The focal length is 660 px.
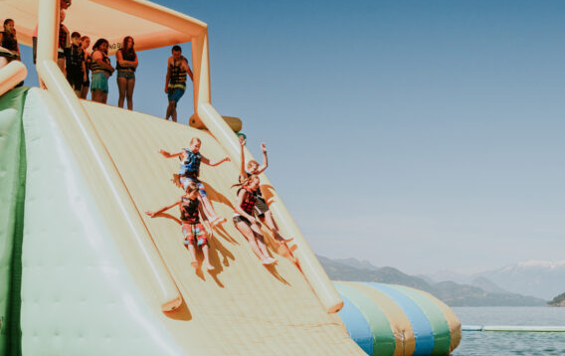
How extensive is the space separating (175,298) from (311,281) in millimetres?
2637

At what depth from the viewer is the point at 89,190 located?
24.9 ft

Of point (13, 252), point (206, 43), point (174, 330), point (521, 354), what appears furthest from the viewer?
point (521, 354)

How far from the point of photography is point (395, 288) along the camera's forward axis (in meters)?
15.1

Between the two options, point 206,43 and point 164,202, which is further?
point 206,43

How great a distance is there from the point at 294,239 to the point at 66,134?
334cm

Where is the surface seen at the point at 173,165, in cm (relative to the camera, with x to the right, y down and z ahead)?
(-147, -17, 899)

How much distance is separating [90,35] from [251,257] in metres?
6.34

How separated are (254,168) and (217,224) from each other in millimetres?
1530

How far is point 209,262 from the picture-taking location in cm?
794

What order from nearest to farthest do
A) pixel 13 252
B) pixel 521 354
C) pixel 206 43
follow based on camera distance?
pixel 13 252
pixel 206 43
pixel 521 354

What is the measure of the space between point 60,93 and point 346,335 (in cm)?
474

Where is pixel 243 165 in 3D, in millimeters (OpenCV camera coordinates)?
(-552, -175, 9348)

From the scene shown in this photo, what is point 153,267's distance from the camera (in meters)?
6.93

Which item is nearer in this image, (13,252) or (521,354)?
(13,252)

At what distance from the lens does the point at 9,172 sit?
317 inches

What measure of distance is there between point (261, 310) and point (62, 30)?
533cm

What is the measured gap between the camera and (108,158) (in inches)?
310

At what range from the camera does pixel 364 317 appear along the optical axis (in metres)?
12.4

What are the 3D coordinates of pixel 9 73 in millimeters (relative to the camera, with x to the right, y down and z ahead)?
(-3460, -1331, 8533)

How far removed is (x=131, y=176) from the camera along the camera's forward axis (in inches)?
327

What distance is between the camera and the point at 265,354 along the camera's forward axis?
23.1 feet
